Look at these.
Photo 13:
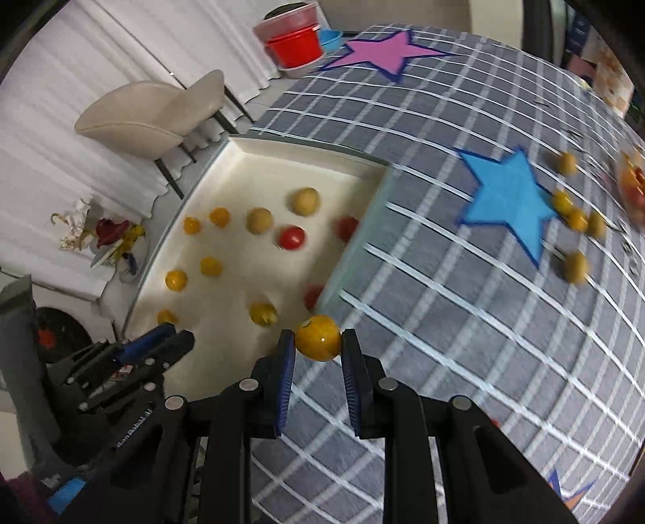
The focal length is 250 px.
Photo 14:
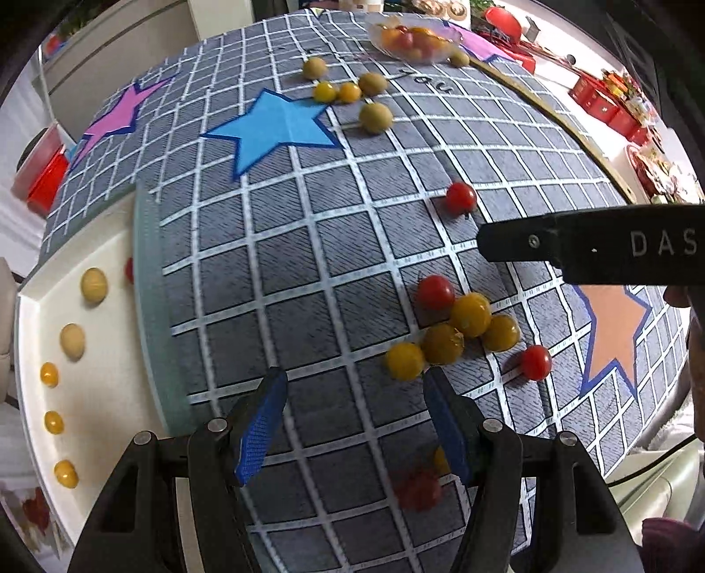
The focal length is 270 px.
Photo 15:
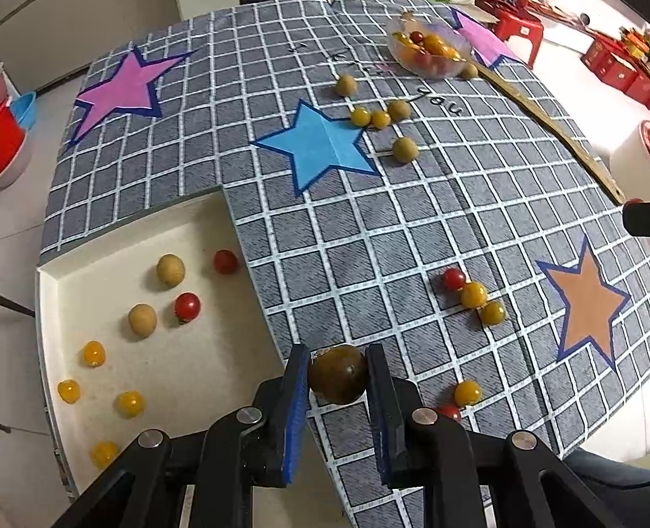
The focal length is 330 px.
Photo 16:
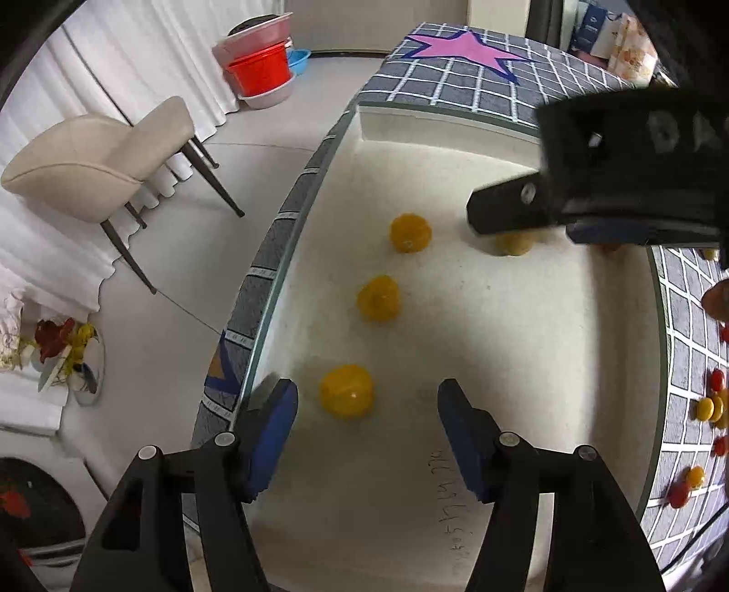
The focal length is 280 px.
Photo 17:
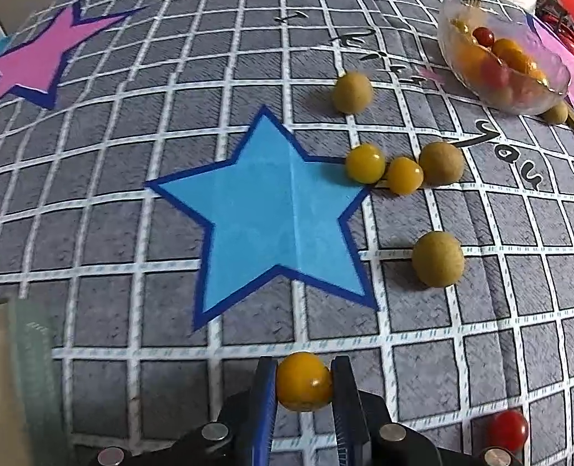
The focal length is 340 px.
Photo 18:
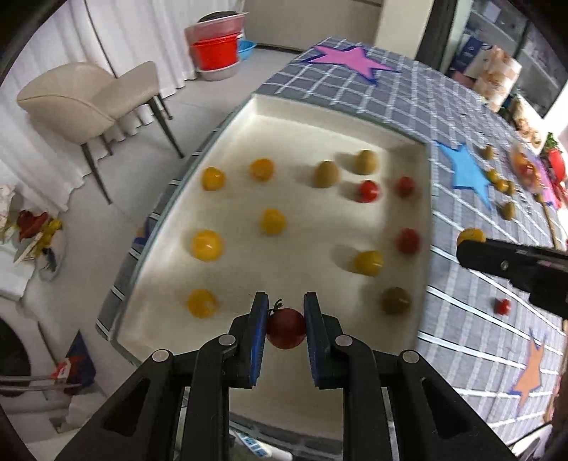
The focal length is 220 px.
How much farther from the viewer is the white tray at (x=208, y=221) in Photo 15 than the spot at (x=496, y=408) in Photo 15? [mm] 55 millimetres.
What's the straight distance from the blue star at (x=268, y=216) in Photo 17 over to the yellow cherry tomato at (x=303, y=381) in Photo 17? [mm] 91 millimetres.
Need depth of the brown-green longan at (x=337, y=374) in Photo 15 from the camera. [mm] 109 millimetres.
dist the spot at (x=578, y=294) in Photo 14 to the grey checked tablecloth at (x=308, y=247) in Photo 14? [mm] 201 millimetres.
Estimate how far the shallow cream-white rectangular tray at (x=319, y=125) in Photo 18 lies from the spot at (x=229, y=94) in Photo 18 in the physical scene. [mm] 1245 millimetres.
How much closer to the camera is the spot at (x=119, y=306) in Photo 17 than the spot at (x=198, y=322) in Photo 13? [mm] 81 millimetres.
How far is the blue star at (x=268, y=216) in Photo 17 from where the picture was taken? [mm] 175 millimetres.
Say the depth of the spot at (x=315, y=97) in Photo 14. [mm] 192 millimetres.
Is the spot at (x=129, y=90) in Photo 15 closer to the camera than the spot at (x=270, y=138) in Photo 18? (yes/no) No.
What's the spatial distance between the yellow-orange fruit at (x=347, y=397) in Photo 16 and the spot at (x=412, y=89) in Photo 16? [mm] 284 millimetres.
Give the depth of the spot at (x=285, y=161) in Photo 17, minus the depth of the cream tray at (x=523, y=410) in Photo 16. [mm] 73 millimetres.
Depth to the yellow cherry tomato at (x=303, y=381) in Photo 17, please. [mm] 106 millimetres.
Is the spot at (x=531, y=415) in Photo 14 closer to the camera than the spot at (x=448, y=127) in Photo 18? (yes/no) Yes.
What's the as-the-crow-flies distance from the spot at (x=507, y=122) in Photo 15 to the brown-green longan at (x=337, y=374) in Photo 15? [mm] 415 millimetres.
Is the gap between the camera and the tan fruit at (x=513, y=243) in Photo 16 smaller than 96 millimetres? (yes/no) No.
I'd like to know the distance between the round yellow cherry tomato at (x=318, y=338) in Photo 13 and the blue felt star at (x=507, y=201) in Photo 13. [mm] 199 millimetres.
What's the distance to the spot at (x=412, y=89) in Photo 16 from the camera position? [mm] 215 millimetres.
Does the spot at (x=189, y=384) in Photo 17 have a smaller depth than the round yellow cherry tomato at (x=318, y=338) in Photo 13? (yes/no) No.
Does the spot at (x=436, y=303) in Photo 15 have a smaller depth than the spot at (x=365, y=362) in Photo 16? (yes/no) No.
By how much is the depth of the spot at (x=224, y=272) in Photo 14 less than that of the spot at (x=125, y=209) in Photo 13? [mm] 1032 millimetres.
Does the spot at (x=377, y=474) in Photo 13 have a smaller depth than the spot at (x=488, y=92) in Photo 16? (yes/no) Yes.
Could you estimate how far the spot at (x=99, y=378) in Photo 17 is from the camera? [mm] 135 millimetres.
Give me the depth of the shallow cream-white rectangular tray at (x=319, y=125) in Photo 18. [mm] 229 millimetres.
